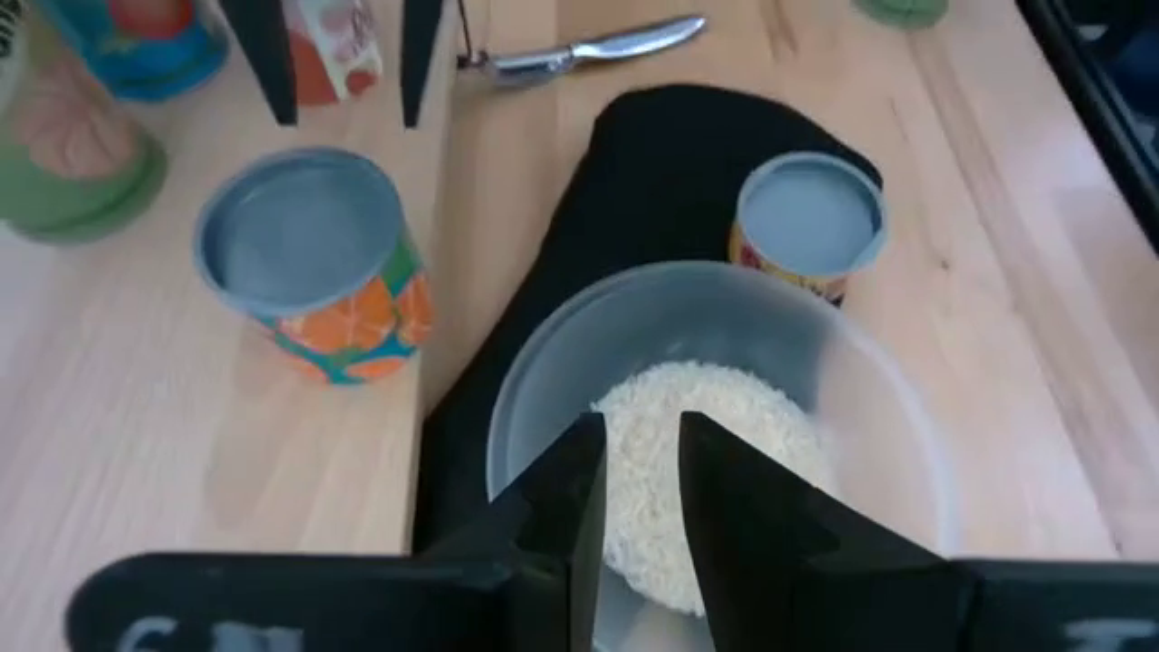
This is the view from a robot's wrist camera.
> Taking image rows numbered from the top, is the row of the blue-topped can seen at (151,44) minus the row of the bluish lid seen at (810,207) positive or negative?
negative
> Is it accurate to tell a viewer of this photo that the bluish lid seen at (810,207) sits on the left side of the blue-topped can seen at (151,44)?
no
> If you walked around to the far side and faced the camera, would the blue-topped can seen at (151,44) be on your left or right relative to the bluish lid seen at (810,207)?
right
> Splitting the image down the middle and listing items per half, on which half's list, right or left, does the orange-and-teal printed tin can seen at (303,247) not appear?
right
